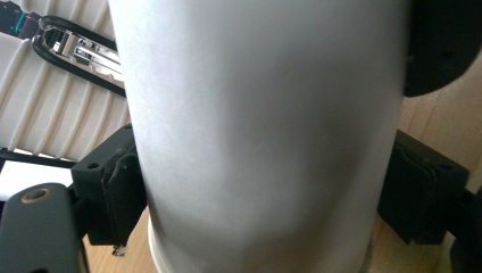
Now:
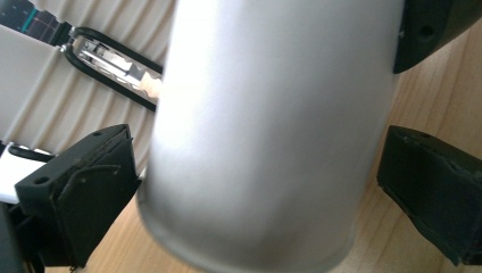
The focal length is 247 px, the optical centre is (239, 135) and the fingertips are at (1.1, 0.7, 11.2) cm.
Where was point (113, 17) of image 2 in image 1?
[80, 3]
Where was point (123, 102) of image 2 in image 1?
[103, 95]
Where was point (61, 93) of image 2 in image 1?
[33, 88]
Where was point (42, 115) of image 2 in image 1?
[15, 112]
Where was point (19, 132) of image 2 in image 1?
out of view
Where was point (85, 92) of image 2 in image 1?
[60, 86]
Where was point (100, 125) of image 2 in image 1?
[79, 120]
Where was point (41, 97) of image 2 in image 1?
[12, 94]
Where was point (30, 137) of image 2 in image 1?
[5, 136]
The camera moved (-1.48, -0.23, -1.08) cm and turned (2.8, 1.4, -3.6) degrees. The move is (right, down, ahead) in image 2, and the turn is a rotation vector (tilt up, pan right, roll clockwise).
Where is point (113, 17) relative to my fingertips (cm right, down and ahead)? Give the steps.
Match in image 1: (80, 3)
Lens distortion: small
Corrected for the turn = (80, 3) rotated by (-2.8, -1.4, 3.6) degrees = (84, 7)
Disparity in x = 84 - 113 = -29 px
Pixels from centre = 84 - 239 = -155 px
Depth = (focal length * move right - pixels from centre * move ahead) / disparity = (247 * (-1.48) - (-155) * (-1.08)) / (-29) = (-365.56 - 167.4) / (-29) = -532.96 / (-29) = 18.4 cm
Right of the camera: about -9.5 cm
Down from the camera: about -8.9 cm
From the fingertips = (right, down, depth) - fingertips = (-9.5, -8.9, 18.4) - (1.1, 0.7, 11.2) = (-10.6, -9.6, 7.2) cm
Between the fingers? no
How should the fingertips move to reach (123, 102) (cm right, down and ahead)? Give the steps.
Match in image 1: (103, 95)
Lens distortion: small
Corrected for the turn = (103, 95) rotated by (-2.8, -1.4, 3.6) degrees = (99, 98)
Disparity in x = 99 - 123 = -24 px
Pixels from centre = 99 - 239 = -140 px
Depth = (focal length * move right - pixels from centre * move ahead) / disparity = (247 * (-1.48) - (-140) * (-1.08)) / (-24) = (-365.56 - 151.2) / (-24) = -516.76 / (-24) = 21.5 cm
Right of the camera = (x - centre x) * depth / focal length = (123 - 239) * 21.5 / 247 = -10.1 cm
Down from the camera = (y - centre y) * depth / focal length = (102 - 135) * 21.5 / 247 = -2.9 cm
From the fingertips = (right, down, depth) - fingertips = (-10.1, -2.9, 21.5) - (1.1, 0.7, 11.2) = (-11.2, -3.6, 10.3) cm
Between the fingers? no
